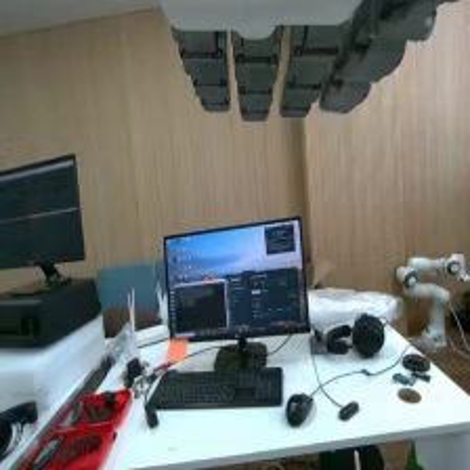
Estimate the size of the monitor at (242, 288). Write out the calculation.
True size ≈ 52.6 cm
Edge pixels: (168, 295), (304, 284)
Size in the image = √((304 − 168)² + (295 − 284)²) = 136 px
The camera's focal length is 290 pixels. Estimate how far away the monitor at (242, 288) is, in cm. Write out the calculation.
Distance from the camera = focal length × true size ÷ size in the image = 290 × 52.6 ÷ 136 = 112.2 cm
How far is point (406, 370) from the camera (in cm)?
92.6
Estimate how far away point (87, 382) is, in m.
1.160
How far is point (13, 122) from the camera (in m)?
2.739
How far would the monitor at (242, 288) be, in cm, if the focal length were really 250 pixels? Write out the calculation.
Distance from the camera = focal length × true size ÷ size in the image = 250 × 52.6 ÷ 136 = 96.7 cm
